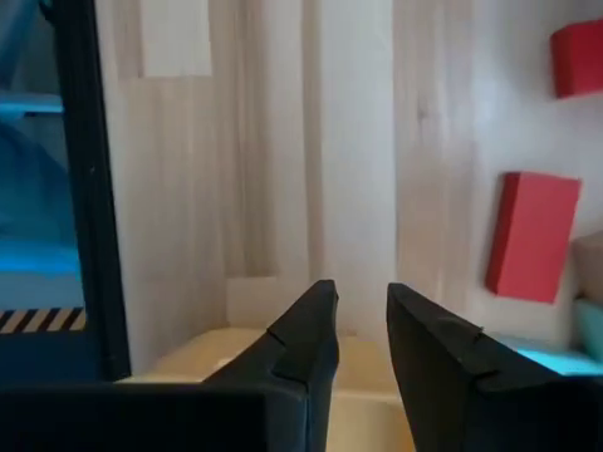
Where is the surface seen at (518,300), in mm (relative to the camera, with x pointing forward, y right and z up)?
(200, 110, -38)

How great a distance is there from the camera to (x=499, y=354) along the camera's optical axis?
6.4 cm

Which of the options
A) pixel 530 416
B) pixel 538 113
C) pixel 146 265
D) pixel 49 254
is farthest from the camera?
pixel 49 254

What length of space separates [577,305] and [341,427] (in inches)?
5.38

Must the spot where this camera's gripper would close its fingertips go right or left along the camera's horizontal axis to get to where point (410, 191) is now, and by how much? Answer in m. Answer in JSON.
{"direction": "right", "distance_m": 0.037}

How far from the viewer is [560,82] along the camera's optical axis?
0.18m

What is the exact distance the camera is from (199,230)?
209mm

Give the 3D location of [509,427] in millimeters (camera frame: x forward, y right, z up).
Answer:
(51, 27, -26)

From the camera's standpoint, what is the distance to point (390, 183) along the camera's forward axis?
198 mm

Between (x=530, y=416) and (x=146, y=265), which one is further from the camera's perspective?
(x=146, y=265)

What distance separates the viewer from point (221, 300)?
0.697 feet

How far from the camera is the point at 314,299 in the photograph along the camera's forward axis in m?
0.09

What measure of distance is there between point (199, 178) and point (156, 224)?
32mm

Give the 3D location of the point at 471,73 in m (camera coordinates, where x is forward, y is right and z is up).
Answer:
(0.189, 0.081, 0.073)

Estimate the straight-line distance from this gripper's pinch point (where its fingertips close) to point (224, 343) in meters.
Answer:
0.10

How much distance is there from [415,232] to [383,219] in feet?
0.06

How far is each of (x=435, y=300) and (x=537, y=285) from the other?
0.05 m

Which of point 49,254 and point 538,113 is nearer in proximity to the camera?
point 538,113

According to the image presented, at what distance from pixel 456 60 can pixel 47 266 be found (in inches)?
17.93

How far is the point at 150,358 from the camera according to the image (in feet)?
0.72

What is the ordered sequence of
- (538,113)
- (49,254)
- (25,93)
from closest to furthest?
(538,113) < (49,254) < (25,93)

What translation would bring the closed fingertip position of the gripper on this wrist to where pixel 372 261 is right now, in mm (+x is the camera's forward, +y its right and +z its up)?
(96, 20, 2)

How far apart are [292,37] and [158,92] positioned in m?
0.07

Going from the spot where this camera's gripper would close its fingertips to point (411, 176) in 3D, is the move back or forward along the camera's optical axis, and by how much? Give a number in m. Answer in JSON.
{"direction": "forward", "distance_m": 0.089}

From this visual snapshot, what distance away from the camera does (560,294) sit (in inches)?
7.80

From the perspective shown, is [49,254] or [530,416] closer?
[530,416]

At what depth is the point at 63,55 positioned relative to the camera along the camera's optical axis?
0.20 meters
